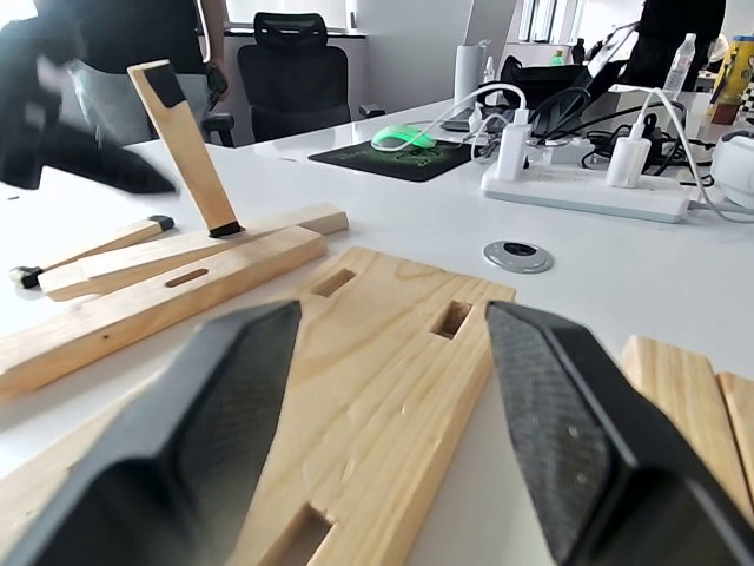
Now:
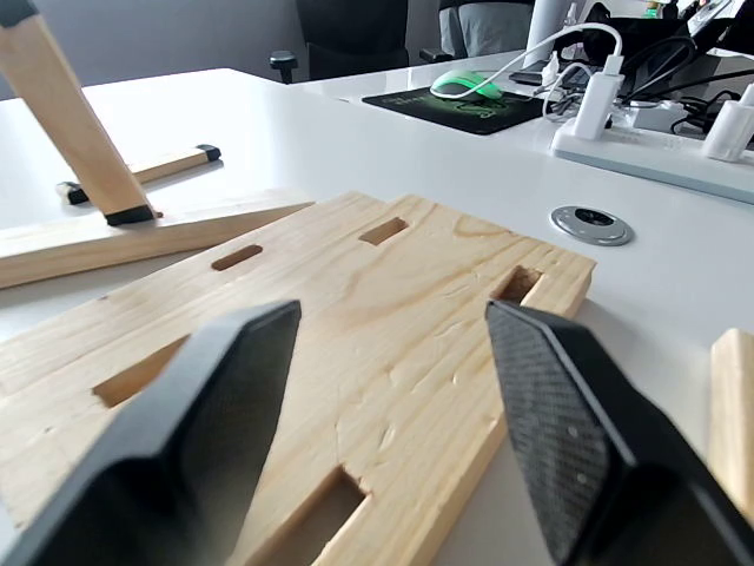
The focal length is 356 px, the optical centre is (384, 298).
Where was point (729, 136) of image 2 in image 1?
[625, 167]
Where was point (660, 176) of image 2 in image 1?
[573, 206]
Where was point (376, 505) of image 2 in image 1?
[342, 530]
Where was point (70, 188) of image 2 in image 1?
[23, 273]
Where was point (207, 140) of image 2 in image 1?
[159, 211]
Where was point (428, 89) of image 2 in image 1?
[369, 143]
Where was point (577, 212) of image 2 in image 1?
[506, 246]
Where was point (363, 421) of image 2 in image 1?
[325, 459]
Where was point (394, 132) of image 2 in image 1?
[339, 186]
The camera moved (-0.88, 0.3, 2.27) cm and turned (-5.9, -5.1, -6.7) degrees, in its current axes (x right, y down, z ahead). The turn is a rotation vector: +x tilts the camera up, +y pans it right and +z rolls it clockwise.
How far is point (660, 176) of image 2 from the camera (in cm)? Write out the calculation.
Same point in image 1: (573, 206)
Lens distortion: small
Without the rotation = (573, 206) rotated by (5.9, 5.1, 6.7) degrees = (635, 186)
Shift in x = 635 - 660 = -25 px
Pixels from centre = 635 - 384 = 251 px
Depth = (focal length * move right - pixels from centre * move ahead) / shift = (356 * (-0.88) - 251 * 2.27) / (-25) = (-313.28 - 569.77) / (-25) = -883.05 / (-25) = 35.3 cm
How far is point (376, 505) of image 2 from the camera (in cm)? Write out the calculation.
Same point in image 1: (342, 530)
Lens distortion: small
Without the rotation = (342, 530) rotated by (5.9, 5.1, 6.7) degrees = (352, 475)
Shift in y = 475 - 505 = -30 px
Pixels from centre = 475 - 298 = 177 px
Depth = (focal length * move down - pixels from centre * move ahead) / shift = (356 * 0.3 - 177 * 2.27) / (-30) = (106.8 - 401.79) / (-30) = -294.99 / (-30) = 9.8 cm
